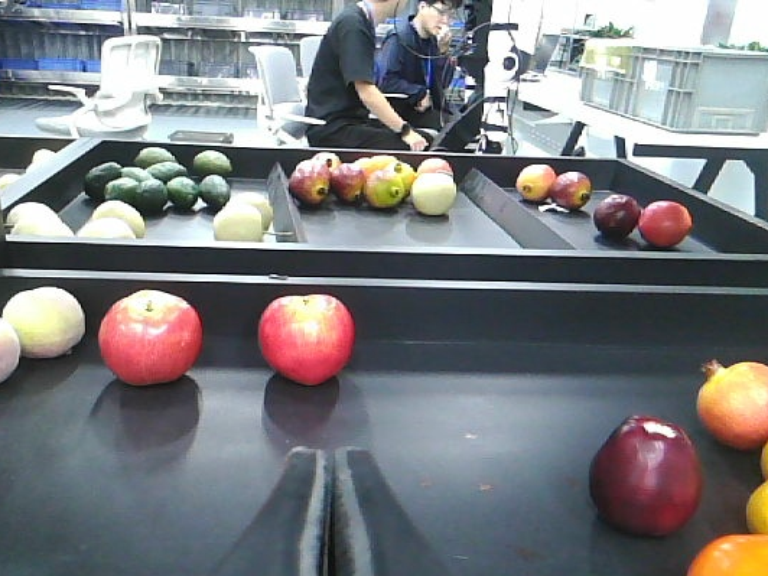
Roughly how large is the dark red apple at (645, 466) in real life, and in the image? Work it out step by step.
Real size ≈ 8.6 cm
Endpoints: (645, 416), (645, 536)
Size in the image = 536 - 416 = 120 px
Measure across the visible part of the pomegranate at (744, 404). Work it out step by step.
Real size ≈ 7.9 cm
Endpoints: (743, 449), (746, 361)
Size in the image = √((746 - 743)² + (449 - 361)²) = 88 px
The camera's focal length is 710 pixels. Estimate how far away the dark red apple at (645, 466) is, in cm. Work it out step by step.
Depth = focal length × real size / size in the image = 710 × 8.6 / 120 = 50.9 cm
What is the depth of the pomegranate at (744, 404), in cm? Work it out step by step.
Depth = focal length × real size / size in the image = 710 × 7.9 / 88 = 63.7 cm
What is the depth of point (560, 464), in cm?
62.6
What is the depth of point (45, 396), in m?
0.692
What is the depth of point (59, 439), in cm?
62.6
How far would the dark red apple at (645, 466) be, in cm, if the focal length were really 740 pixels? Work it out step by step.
Depth = focal length × real size / size in the image = 740 × 8.6 / 120 = 53.0 cm
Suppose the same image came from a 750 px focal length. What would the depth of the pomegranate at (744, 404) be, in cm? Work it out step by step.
Depth = focal length × real size / size in the image = 750 × 7.9 / 88 = 67.3 cm
